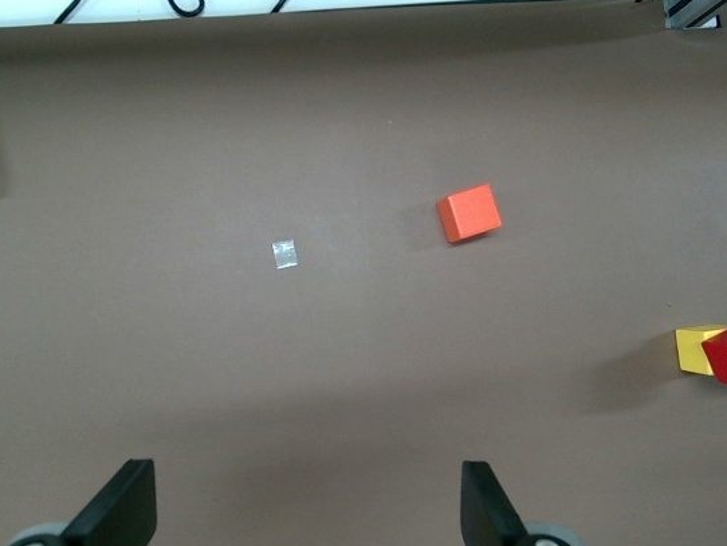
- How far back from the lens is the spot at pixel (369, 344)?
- 59.7 cm.
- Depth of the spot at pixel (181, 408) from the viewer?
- 57.0 cm.
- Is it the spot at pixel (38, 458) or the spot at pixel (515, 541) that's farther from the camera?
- The spot at pixel (38, 458).
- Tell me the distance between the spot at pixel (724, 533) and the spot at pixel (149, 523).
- 73.2 cm.
